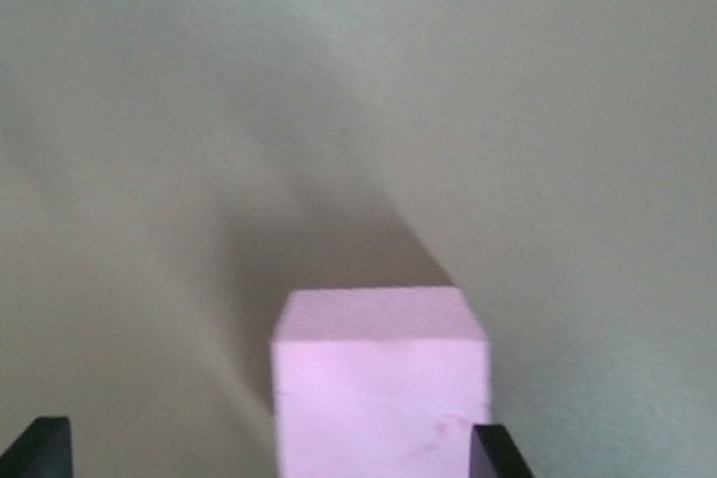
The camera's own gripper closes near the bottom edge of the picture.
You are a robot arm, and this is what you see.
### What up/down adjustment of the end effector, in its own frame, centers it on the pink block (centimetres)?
1.4 cm up

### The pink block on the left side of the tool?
nope

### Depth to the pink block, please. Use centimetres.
18.8 cm

